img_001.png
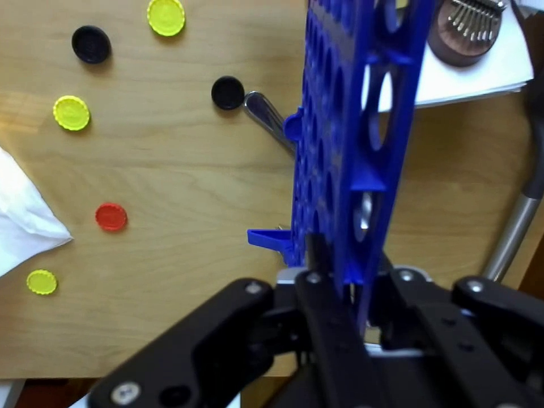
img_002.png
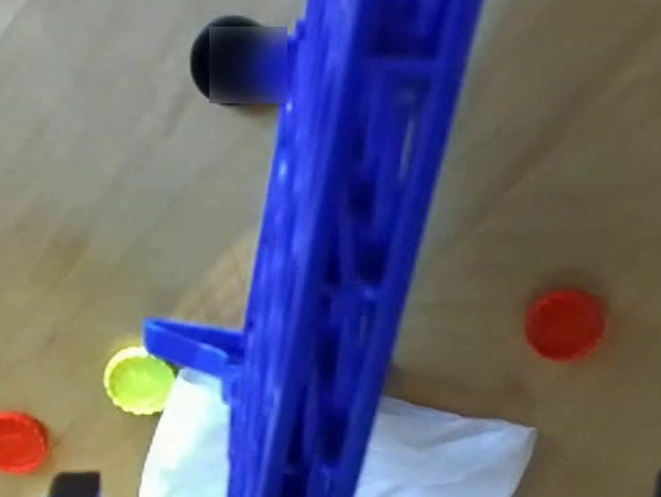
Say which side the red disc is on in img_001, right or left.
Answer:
left
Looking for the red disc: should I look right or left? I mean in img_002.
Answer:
right
